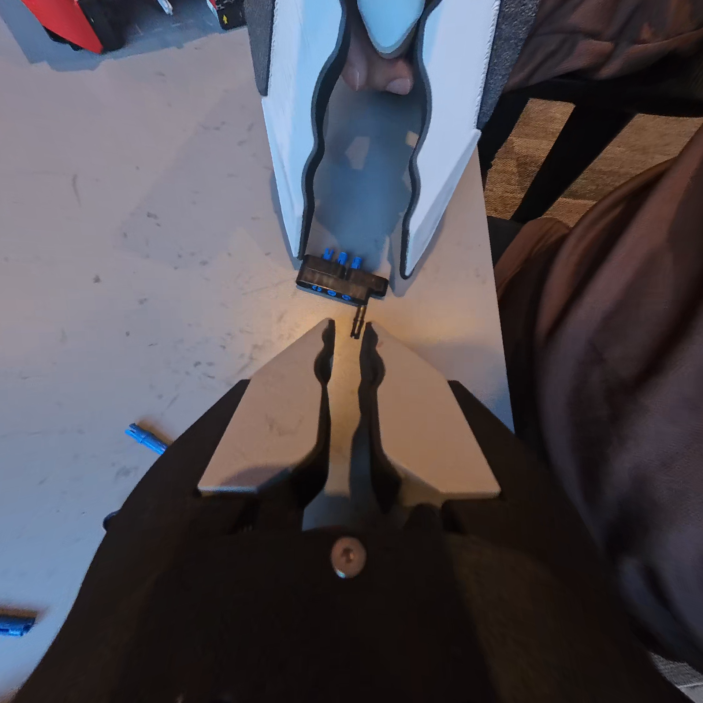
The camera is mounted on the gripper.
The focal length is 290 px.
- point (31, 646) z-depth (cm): 11.1
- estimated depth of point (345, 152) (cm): 18.2
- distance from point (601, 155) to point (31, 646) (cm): 172.1
